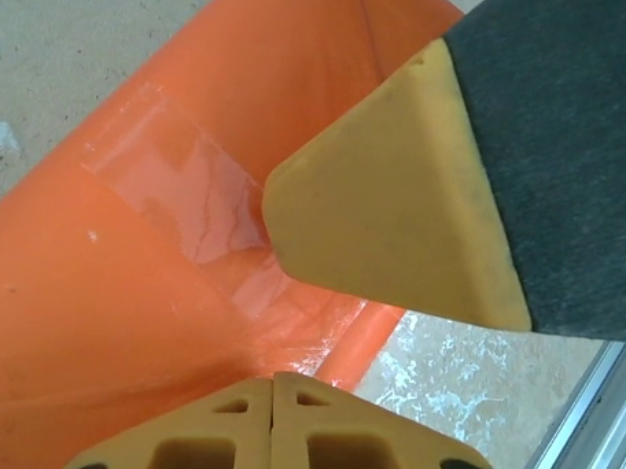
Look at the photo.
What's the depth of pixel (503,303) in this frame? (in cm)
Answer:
6.4
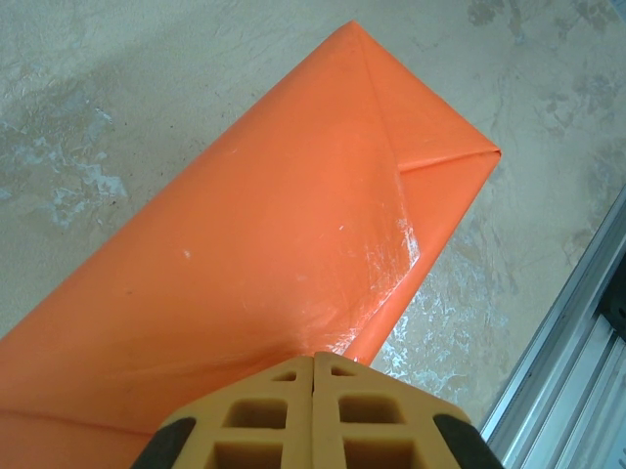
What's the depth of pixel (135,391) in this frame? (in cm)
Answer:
8.1
